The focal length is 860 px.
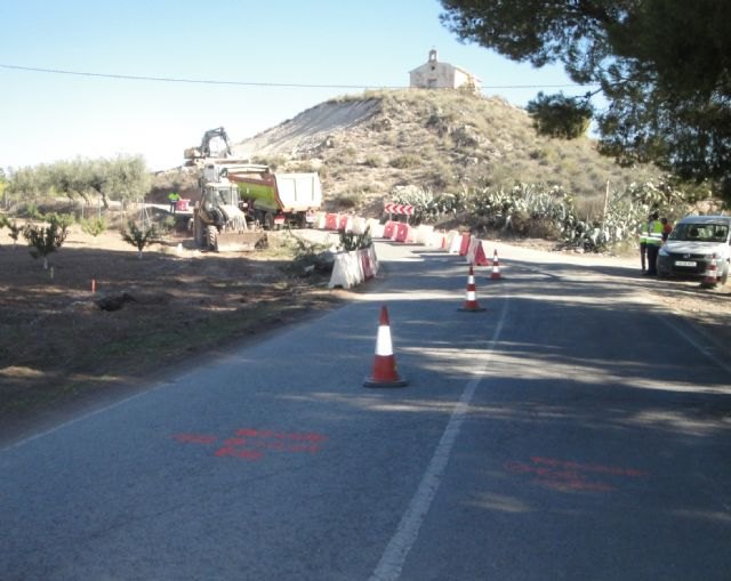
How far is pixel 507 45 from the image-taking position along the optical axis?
17.8 meters

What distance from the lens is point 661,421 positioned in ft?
27.2

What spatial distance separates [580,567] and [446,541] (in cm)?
78

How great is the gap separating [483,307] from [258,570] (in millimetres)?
13062

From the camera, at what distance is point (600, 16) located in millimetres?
16297

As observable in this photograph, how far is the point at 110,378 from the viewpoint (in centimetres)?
1055

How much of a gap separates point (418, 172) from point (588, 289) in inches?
1869

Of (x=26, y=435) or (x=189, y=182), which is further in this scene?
(x=189, y=182)

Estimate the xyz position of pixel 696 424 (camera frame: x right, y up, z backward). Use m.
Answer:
(3.17, -1.28, -8.26)

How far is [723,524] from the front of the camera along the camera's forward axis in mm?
5473

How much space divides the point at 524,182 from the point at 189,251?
81.9ft

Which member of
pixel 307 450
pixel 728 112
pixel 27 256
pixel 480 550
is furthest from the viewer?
pixel 27 256

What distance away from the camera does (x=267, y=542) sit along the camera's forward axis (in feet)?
16.3

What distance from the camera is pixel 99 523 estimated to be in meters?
5.30

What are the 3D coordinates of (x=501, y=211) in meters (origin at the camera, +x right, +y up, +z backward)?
(6.84, 3.95, -43.19)

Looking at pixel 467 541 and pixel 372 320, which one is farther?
pixel 372 320

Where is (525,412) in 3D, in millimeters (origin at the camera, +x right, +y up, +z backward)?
(1579, -1203, -8477)

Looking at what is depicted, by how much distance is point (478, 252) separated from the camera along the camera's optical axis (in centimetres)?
2802

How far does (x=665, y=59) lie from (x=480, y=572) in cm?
872

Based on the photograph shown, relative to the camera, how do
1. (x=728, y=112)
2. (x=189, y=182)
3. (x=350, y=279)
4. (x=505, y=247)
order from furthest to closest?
1. (x=189, y=182)
2. (x=505, y=247)
3. (x=350, y=279)
4. (x=728, y=112)

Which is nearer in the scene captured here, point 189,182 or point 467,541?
point 467,541

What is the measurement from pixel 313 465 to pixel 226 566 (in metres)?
1.96

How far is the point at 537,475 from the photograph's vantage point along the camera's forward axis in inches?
252
